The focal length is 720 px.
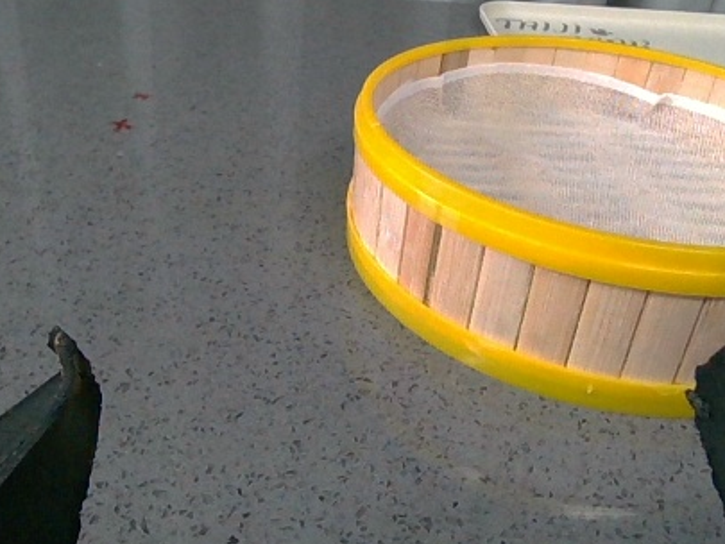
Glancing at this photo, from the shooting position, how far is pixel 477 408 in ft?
0.824

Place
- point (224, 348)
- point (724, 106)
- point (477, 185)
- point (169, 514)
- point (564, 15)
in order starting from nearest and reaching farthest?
point (169, 514) → point (224, 348) → point (477, 185) → point (724, 106) → point (564, 15)

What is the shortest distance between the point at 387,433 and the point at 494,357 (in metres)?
0.049

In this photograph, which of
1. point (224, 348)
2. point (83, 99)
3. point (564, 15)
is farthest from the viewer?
point (564, 15)

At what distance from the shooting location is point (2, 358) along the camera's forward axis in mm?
253

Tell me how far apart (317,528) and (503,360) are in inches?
3.57

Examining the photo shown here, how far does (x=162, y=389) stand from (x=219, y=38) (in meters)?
0.419

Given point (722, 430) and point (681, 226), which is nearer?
point (722, 430)

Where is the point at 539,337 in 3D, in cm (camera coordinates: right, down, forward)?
(6.0, 2.2, 24.8)

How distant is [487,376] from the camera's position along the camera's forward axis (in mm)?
264

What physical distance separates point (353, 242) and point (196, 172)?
118 mm

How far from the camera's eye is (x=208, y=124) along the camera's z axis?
0.435 meters

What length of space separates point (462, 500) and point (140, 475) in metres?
0.097

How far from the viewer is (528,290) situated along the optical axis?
24.0cm

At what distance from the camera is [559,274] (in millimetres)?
232

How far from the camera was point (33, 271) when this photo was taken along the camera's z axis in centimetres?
29.7

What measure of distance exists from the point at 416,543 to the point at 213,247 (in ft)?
0.549

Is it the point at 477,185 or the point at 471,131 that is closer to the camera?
the point at 477,185

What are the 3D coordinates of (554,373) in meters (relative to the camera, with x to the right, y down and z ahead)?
(0.066, 0.034, 0.251)

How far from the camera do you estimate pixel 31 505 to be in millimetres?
79

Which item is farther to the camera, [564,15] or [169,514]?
[564,15]

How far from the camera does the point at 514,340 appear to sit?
0.829 ft

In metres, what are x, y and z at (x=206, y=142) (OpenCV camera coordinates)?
(-0.092, -0.077, 0.415)
